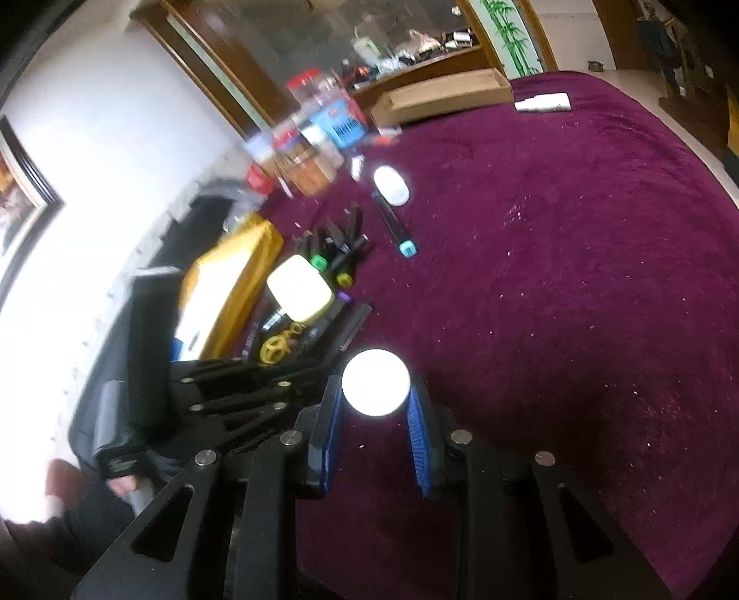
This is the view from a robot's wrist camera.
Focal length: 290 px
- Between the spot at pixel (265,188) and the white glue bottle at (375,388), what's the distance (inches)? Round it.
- 52 in
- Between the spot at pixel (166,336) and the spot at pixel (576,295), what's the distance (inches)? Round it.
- 9 in
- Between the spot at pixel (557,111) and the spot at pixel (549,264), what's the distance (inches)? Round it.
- 14 in
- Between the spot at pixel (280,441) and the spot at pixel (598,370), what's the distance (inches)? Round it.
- 6 in
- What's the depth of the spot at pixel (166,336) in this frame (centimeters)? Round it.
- 10 cm
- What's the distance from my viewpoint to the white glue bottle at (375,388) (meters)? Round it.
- 0.12 m
